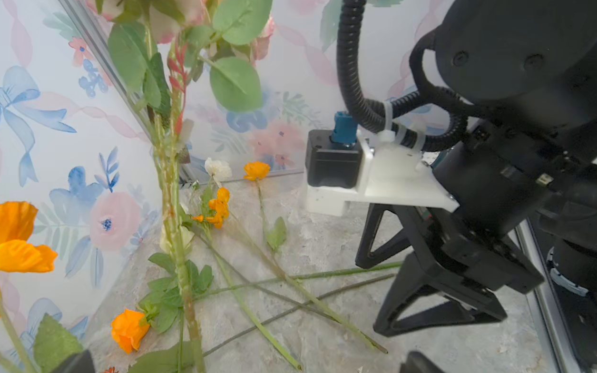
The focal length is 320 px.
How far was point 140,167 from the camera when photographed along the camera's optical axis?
29.69 inches

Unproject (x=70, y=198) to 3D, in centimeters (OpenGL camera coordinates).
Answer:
(-46.3, -2.2, -58.3)

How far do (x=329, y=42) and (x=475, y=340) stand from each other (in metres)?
0.473

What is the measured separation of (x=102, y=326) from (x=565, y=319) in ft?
2.287

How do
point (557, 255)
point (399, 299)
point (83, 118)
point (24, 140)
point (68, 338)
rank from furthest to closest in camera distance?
point (83, 118)
point (24, 140)
point (557, 255)
point (399, 299)
point (68, 338)

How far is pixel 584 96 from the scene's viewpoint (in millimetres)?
147

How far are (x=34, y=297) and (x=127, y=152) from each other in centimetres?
34.4

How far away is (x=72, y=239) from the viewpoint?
1.914 ft

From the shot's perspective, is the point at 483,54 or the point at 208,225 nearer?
the point at 483,54

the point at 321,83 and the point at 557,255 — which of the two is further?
the point at 321,83

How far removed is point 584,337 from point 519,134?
0.972 ft

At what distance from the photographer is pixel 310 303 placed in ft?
1.605

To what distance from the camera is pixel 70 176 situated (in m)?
0.585

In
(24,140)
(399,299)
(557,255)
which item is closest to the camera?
(399,299)

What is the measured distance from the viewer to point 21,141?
504 millimetres

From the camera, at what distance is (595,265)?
0.385 metres

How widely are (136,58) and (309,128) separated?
561 mm

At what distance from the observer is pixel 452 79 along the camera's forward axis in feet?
0.534

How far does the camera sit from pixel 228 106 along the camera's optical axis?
0.651 feet

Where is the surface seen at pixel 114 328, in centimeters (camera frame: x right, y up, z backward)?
(-30.6, -22.2, -49.0)

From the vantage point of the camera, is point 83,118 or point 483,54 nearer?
point 483,54

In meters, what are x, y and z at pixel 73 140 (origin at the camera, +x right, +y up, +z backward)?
(-0.467, 0.090, -0.596)

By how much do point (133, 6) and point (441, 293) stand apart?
25.5 centimetres
